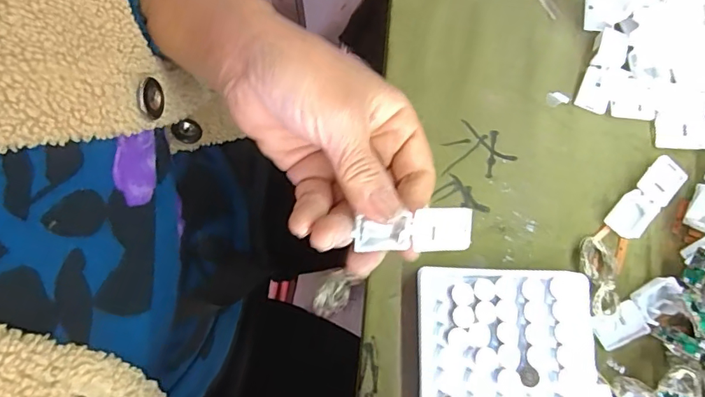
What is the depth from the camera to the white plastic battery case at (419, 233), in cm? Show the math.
Edge pixels: (352, 235), (472, 227)
Actual size across the line of sight: about 5.7 cm
Size in pixels = sqrt((472 - 352)^2 + (235 - 227)^2) = 120 px
Focal length: about 490 px
Distance = focal length * actual size / size in pixels = 490 * 5.7 / 120 = 23.3 cm
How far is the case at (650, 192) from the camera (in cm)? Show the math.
Edge pixels: (677, 163), (615, 235)
Actual size across the line of sight: about 5.7 cm
Size in pixels = sqrt((677 - 615)^2 + (235 - 163)^2) = 95 px
Distance = focal length * actual size / size in pixels = 490 * 5.7 / 95 = 29.4 cm
